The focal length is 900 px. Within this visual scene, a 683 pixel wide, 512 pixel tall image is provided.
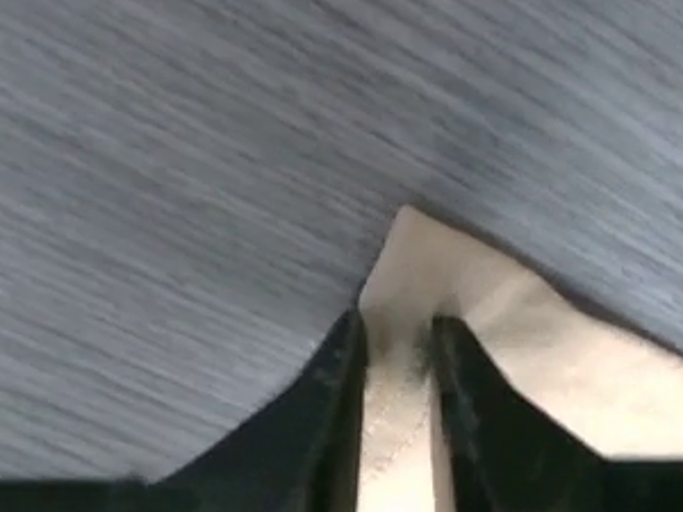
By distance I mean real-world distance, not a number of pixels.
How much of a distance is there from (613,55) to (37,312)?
0.101m

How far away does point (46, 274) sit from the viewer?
149 mm

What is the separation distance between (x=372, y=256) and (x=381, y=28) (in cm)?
3.8

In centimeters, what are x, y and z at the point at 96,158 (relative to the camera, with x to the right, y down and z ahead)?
(-3.7, -1.5, 13.9)

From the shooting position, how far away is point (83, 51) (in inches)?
5.13

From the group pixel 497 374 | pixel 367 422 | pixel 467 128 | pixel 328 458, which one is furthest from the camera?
pixel 367 422

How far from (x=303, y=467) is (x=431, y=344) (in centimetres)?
6.1

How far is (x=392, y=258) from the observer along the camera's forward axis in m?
0.145

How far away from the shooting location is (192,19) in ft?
0.418

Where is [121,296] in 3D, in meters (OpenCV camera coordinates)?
(-0.036, 0.007, 0.151)

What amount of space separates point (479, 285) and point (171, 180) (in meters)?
0.052

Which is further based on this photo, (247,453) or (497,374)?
(497,374)

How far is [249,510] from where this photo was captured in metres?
0.073

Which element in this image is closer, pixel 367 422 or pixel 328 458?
pixel 328 458

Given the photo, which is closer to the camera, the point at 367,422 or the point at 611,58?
the point at 611,58

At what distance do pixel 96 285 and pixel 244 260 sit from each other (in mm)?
25

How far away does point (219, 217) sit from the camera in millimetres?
143

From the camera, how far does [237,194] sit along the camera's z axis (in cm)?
14.1

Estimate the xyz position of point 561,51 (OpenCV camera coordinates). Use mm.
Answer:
(32, -30, 128)

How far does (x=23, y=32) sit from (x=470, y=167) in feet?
0.222

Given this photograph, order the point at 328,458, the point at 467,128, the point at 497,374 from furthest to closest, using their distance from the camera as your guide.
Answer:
the point at 467,128
the point at 497,374
the point at 328,458

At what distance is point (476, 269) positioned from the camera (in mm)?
146

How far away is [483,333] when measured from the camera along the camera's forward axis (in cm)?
15.2
